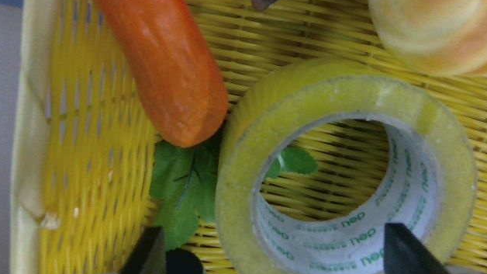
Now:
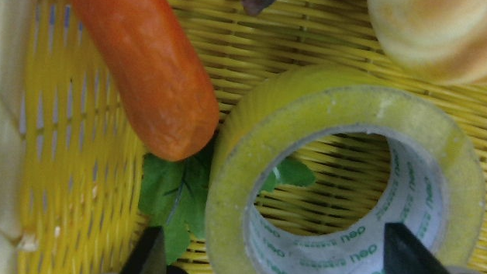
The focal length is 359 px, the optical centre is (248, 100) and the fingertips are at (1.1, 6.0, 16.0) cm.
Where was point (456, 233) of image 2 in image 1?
[449, 214]
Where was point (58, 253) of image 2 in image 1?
[76, 233]
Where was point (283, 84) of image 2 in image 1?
[288, 75]
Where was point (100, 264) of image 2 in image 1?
[113, 245]
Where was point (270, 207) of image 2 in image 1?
[274, 194]
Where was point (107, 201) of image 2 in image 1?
[121, 186]
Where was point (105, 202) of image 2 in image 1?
[119, 187]
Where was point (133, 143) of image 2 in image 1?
[146, 131]
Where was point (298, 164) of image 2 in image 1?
[302, 152]
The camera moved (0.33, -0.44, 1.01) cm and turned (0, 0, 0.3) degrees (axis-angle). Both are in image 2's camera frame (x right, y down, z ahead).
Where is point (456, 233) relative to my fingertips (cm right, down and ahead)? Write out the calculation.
In image 1: (449, 214)
Lens distortion: small
Without the rotation = (449, 214) rotated by (0, 0, -0.3) degrees = (450, 213)
Disparity in y = 213 - 233 = -20 px
Pixels from centre = 213 - 100 = 113 px
Depth = (focal length × move down - pixels from centre × move ahead) / disparity = (359 × (-0.44) - 113 × 1.01) / (-20) = (-157.96 - 114.13) / (-20) = -272.09 / (-20) = 13.6 cm
Right of the camera = (x - centre x) × depth / focal length = (456 - 248) × 13.6 / 359 = 7.9 cm
Down from the camera = (y - centre y) × depth / focal length = (233 - 100) × 13.6 / 359 = 5.0 cm
Offset = (right, down, depth) - fingertips = (7.9, 5.0, 13.6) - (1.1, 6.0, 16.0) = (6.8, -1.0, -2.4) cm
Between the fingers? no
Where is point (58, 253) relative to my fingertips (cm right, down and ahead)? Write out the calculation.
In image 1: (76, 233)
Lens distortion: small
Without the rotation = (76, 233) rotated by (0, 0, -0.3) degrees = (77, 234)
Disparity in x = 77 - 58 = 19 px
Pixels from centre = 77 - 248 = -171 px
Depth = (focal length × move right - pixels from centre × move ahead) / disparity = (359 × 0.33 - (-171) × 1.01) / 19 = (118.47 - (-172.71)) / 19 = 291.18 / 19 = 15.3 cm
Right of the camera = (x - centre x) × depth / focal length = (58 - 248) × 15.3 / 359 = -8.1 cm
Down from the camera = (y - centre y) × depth / focal length = (253 - 100) × 15.3 / 359 = 6.5 cm
Offset = (right, down, depth) - fingertips = (-8.1, 6.5, 15.3) - (1.1, 6.0, 16.0) = (-9.2, 0.5, -0.7) cm
Between the fingers? no
